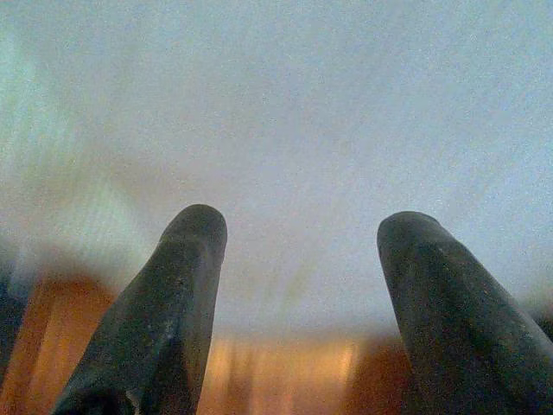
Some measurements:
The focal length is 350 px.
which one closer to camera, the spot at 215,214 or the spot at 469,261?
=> The spot at 469,261.
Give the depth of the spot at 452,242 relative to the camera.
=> 7.9 cm.
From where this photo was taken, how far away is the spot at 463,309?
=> 6.3 cm.
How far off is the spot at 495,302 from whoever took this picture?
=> 6.3 cm.
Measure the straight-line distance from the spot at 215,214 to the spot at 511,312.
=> 7.3 cm.
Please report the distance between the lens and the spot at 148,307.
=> 6.1 cm.
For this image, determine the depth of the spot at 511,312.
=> 6.2 cm.
